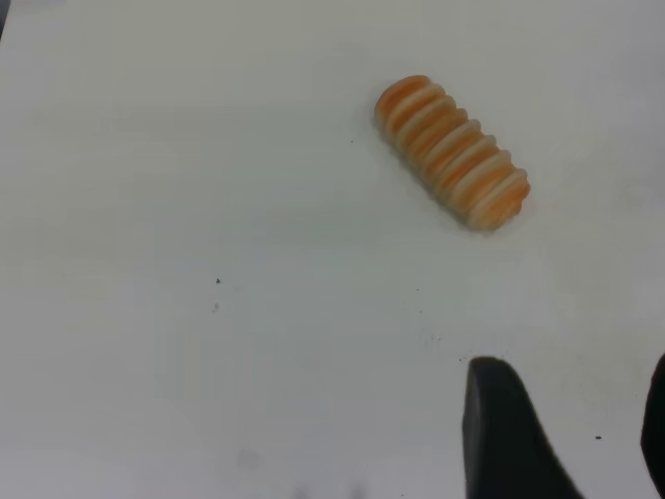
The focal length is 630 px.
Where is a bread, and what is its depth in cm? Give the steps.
Position in the image: (453, 152)
Edge pixels: (386, 89), (513, 217)
Size in pixels = sqrt((513 - 386)**2 + (217 - 89)**2) = 180 px
Actual size ~ 14.5 cm
Distance = focal length * actual size / size in pixels = 630 * 14.5 / 180 = 50.8 cm
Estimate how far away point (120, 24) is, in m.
0.578
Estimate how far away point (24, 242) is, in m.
0.497
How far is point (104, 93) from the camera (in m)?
0.550
